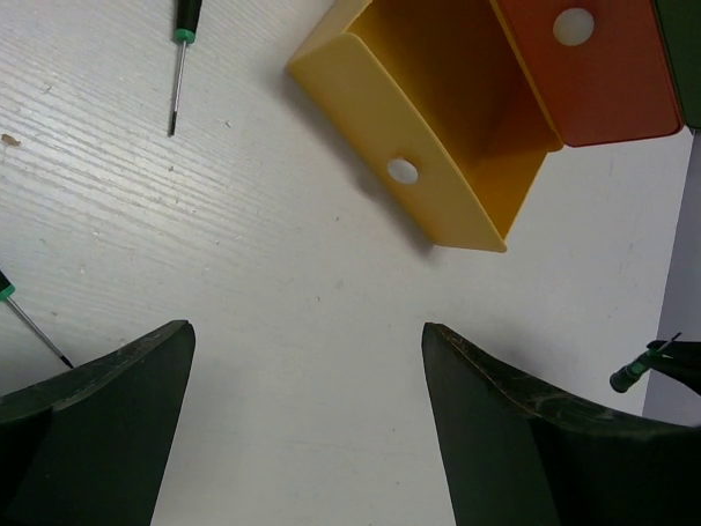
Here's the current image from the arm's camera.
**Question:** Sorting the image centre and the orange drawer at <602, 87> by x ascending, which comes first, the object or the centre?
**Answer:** The centre.

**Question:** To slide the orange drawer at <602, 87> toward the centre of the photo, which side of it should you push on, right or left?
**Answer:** Right.

